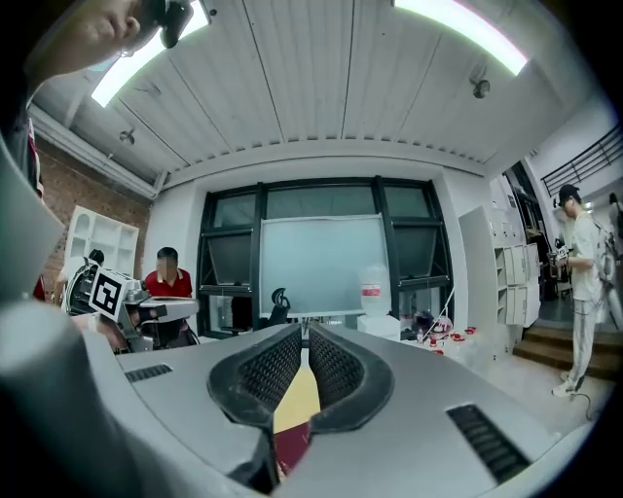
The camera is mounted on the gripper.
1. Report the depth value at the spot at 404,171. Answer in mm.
about 1717 mm
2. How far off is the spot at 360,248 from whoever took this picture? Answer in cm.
about 179.5 cm
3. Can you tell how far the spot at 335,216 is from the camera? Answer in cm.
about 187.0 cm
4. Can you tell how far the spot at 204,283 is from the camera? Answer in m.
about 1.863 m
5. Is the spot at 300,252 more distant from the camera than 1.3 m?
yep
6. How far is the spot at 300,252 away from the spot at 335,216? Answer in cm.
about 64.8 cm
